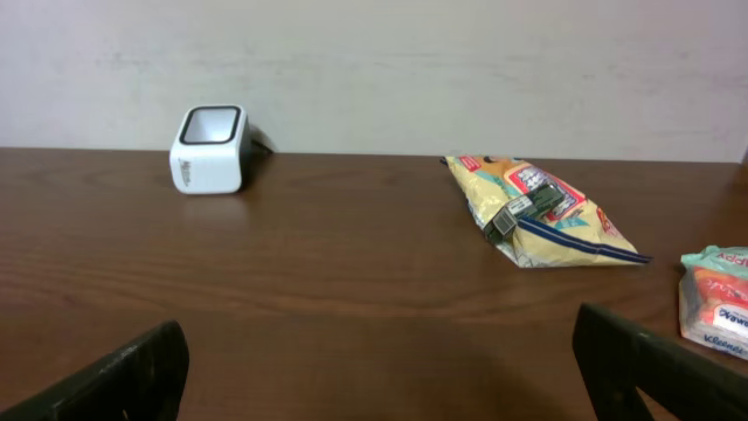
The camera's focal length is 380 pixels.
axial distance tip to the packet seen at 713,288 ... 7 in
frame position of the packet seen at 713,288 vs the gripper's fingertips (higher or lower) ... higher
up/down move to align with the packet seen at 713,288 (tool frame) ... down: 4 in
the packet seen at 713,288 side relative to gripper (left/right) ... right
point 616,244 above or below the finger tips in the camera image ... above
